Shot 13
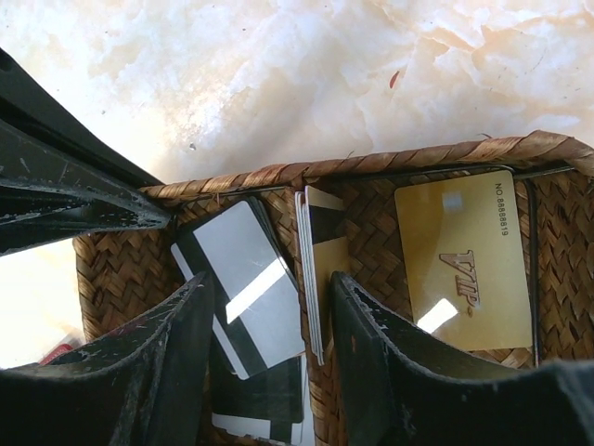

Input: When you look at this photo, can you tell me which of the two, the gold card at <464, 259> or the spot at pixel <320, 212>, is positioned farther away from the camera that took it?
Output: gold card at <464, 259>
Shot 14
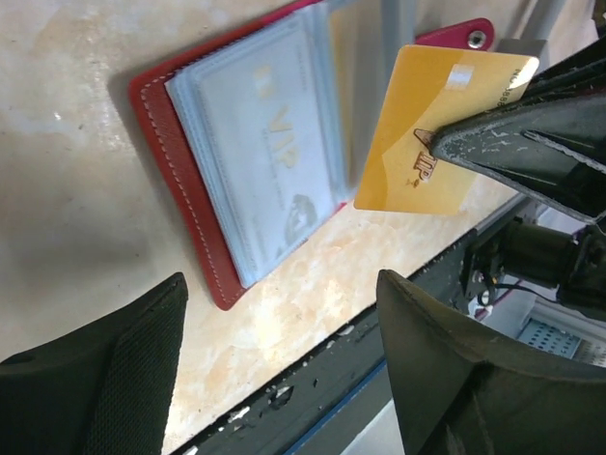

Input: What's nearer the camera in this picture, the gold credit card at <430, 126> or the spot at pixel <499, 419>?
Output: spot at pixel <499, 419>
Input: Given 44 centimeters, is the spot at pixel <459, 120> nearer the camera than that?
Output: yes
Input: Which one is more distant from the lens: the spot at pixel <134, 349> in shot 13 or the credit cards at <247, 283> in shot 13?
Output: credit cards at <247, 283> in shot 13
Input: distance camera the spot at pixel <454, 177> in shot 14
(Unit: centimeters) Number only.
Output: 20.1
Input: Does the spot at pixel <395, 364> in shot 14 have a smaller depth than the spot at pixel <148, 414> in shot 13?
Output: no
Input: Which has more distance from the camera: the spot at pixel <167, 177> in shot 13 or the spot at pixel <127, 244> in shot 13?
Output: spot at pixel <167, 177> in shot 13
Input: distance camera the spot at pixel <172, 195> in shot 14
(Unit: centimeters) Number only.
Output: 14.4
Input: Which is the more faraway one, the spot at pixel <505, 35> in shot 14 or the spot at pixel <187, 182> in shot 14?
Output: spot at pixel <505, 35> in shot 14
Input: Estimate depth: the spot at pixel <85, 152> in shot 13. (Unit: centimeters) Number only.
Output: 12.8
